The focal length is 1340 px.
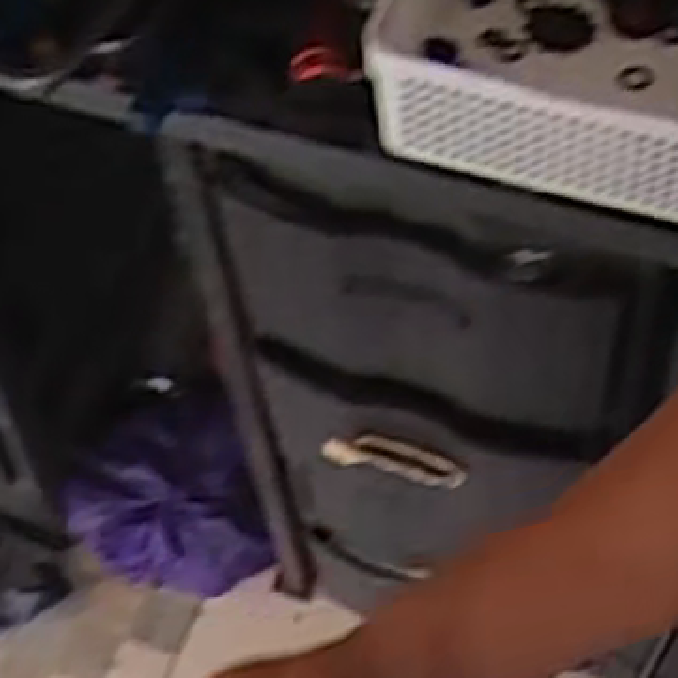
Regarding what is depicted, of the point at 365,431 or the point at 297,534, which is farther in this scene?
the point at 297,534

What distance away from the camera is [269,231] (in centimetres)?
94.3

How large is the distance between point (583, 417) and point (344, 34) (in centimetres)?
32.3

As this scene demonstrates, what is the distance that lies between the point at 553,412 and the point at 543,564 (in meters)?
0.478

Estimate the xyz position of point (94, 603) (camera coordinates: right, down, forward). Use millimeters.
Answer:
(-294, 320, 1620)

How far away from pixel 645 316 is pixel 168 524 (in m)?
0.816

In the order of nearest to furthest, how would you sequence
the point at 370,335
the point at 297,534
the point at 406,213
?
the point at 406,213 < the point at 370,335 < the point at 297,534

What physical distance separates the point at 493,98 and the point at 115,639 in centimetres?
106.3

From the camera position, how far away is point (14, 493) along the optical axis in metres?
1.630

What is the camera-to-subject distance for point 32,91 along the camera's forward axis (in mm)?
833

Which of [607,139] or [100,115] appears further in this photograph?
[100,115]

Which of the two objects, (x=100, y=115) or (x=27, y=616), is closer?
(x=100, y=115)

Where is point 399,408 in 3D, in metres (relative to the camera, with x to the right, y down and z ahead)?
(0.048, 0.055, 1.061)

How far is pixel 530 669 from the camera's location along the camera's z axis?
1.666 ft

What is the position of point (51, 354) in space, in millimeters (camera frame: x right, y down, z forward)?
(-317, 18, 1505)

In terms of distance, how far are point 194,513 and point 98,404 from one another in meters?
0.178

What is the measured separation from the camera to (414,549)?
1.362 meters

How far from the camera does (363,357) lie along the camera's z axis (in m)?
1.025

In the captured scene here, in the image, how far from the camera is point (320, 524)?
4.508 ft

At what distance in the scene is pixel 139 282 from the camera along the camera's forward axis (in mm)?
1527

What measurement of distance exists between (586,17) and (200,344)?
89.2 cm

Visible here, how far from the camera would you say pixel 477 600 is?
49.7cm

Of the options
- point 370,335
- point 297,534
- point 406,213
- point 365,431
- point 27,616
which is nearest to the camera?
point 406,213
